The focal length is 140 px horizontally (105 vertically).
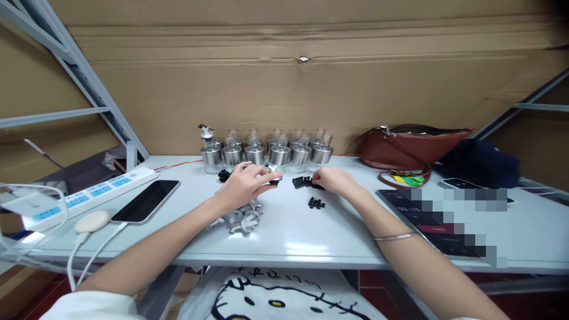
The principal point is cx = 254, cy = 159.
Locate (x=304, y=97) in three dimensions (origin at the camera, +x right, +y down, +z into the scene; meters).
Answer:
(0.144, -0.234, 0.401)

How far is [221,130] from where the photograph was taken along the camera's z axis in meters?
0.471

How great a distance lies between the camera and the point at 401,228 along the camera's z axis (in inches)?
8.22

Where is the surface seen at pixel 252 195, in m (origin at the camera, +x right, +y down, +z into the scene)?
(-0.002, 0.084, 0.243)

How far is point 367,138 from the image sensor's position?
0.430 metres

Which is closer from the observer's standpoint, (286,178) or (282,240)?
(282,240)

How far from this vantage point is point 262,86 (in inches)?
15.22

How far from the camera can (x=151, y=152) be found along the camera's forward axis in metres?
0.550

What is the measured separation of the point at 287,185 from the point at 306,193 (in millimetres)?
53

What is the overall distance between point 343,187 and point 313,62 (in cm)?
39.2

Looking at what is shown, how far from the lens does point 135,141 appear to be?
1.631ft

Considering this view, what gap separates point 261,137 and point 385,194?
0.389m

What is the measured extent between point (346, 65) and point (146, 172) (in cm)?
64.3

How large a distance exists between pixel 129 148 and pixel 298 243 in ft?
2.053

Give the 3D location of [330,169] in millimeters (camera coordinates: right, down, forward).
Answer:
(173, 32, 316)

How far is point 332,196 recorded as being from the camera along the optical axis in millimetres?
337

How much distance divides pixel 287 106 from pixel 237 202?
1.253ft

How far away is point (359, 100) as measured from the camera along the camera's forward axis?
1.280 ft

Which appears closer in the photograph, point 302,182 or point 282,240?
point 282,240

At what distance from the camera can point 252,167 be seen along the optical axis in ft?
0.852
